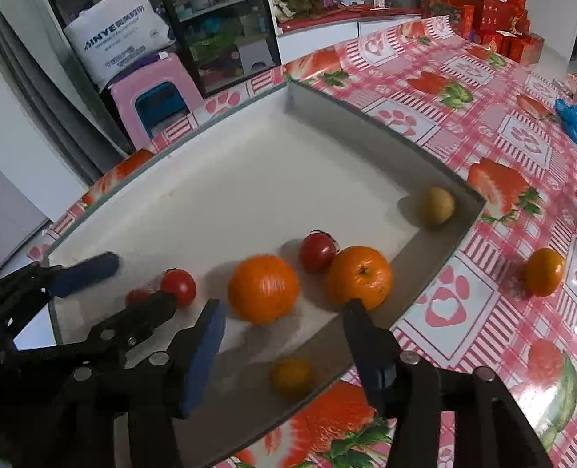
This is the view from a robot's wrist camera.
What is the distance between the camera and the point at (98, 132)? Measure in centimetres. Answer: Looks like 78.6 cm.
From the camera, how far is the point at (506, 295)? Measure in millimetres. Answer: Roughly 143 mm from the viewpoint.
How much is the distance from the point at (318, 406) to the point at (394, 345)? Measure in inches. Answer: I get 3.1 in.
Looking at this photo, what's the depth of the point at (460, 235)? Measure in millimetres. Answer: Looks like 161 mm.
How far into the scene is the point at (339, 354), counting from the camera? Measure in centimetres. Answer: About 14.3 cm.
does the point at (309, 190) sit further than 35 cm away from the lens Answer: No.
